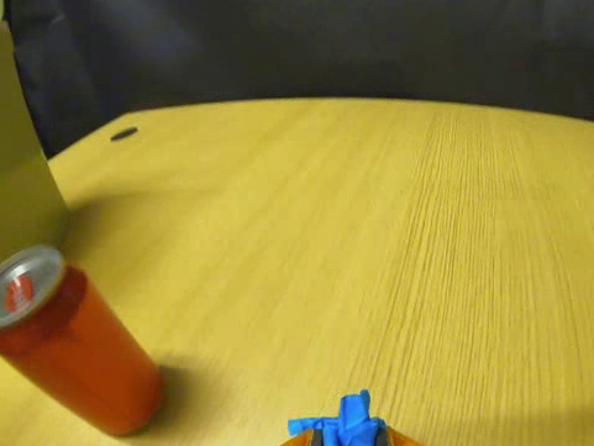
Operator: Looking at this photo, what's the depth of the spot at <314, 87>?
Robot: 27.0 in
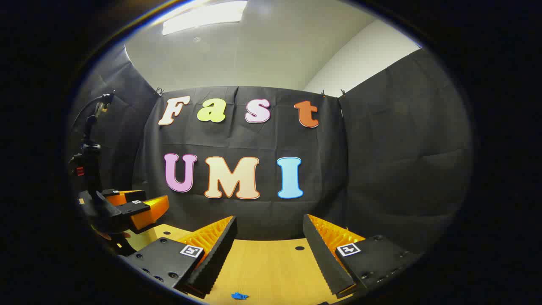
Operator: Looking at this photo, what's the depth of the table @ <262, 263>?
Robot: 20.9 in
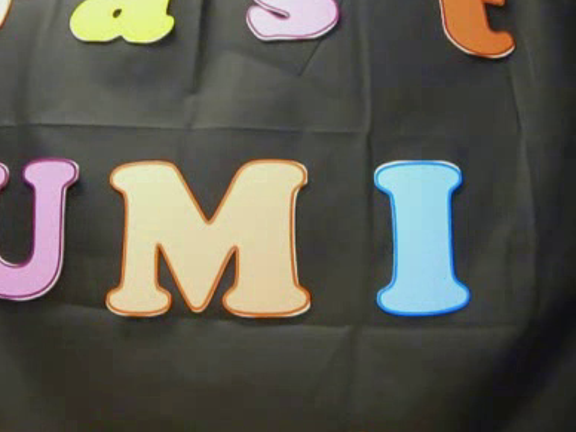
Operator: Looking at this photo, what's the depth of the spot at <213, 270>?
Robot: 31.9 in
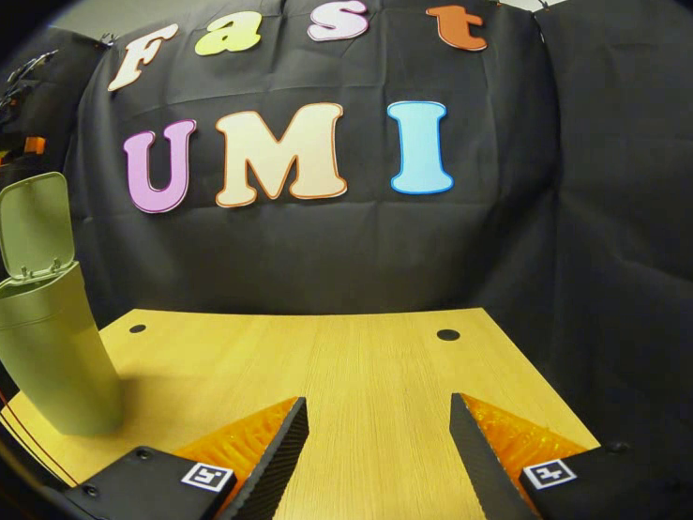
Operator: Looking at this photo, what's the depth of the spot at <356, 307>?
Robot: 32.3 in
